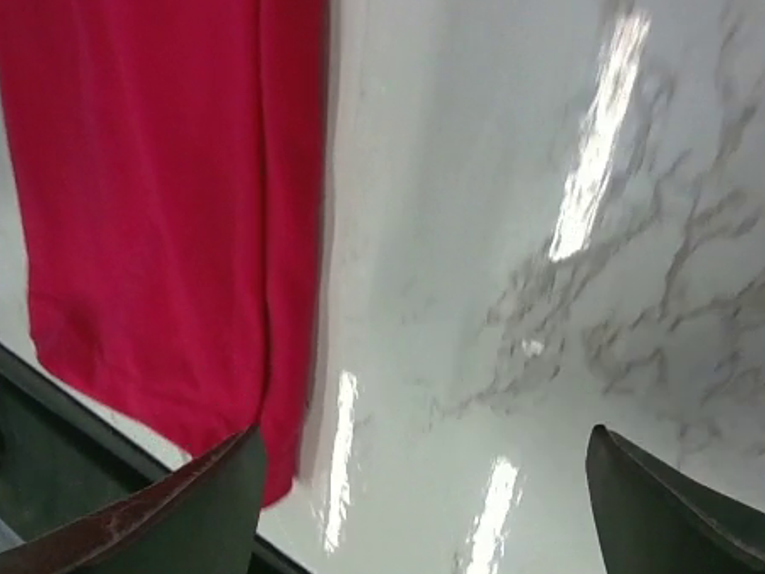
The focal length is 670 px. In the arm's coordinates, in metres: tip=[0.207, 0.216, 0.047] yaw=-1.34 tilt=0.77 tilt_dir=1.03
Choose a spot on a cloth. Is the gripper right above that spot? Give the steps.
Cloth: at (158, 67)
Where the gripper would land: (500, 392)
Offset right in the image ≈ -0.116 m
Offset up in the image ≈ 0.084 m
Image right, in the arm's axes = (cos(yaw), sin(yaw)) = (cos(-1.34), sin(-1.34)) = (0.229, -0.973)
Image up, in the arm's axes = (-sin(yaw), cos(yaw)) = (0.973, 0.229)
Move = offset right × image right + offset up × image up = -0.116 × (0.229, -0.973) + 0.084 × (0.973, 0.229) = (0.055, 0.132) m
Target = tip + move = (0.207, 0.216) + (0.055, 0.132) = (0.262, 0.348) m
Length of the move = √(0.055² + 0.132²) = 0.143 m
Lined up (within 0.02 m)? 0.143 ≥ 0.02, so no
